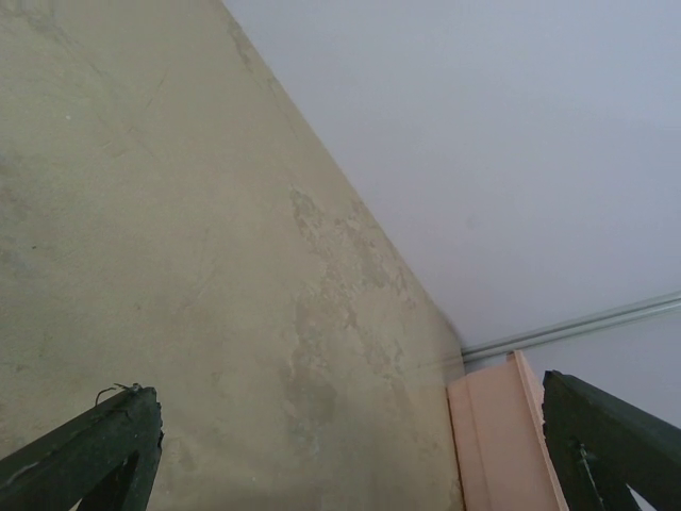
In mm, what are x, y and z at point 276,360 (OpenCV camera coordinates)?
(-55, 87, 348)

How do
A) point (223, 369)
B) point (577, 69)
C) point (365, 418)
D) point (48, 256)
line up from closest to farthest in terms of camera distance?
point (48, 256) → point (223, 369) → point (365, 418) → point (577, 69)

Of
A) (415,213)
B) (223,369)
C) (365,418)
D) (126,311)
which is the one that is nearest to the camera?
(126,311)

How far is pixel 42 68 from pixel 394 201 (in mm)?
535

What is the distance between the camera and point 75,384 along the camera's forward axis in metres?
0.201

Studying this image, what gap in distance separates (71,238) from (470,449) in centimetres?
64.8

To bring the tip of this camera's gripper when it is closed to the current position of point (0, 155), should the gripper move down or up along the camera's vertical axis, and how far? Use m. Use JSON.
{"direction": "up", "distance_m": 0.085}

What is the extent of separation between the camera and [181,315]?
27.5cm

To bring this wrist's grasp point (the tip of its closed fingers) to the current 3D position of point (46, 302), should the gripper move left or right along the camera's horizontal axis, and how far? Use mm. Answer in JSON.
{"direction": "left", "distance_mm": 147}

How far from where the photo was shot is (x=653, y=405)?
2.576 feet

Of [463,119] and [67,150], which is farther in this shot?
[463,119]

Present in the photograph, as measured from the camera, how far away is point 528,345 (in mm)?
973

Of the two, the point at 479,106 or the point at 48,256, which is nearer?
the point at 48,256

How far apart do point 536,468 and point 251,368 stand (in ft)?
1.609

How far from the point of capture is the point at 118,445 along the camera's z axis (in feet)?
0.258

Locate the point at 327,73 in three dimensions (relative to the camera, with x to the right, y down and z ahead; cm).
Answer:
(-2.0, -24.5, 55.5)

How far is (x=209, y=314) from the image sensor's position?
0.979 ft

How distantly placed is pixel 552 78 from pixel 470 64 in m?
0.112

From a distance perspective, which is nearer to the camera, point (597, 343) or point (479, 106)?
point (479, 106)

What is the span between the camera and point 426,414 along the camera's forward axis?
0.621 metres

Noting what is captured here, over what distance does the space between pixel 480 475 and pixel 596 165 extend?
0.511m

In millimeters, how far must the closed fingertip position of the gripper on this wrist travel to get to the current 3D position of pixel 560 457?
46

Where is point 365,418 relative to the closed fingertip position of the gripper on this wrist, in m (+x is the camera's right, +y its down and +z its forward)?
(0.024, 0.142, 0.356)

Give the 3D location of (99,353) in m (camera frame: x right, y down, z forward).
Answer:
(-0.128, 0.051, 0.217)

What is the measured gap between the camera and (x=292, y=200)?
47.6cm

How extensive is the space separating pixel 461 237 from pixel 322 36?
1.380 ft

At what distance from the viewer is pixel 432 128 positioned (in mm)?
606
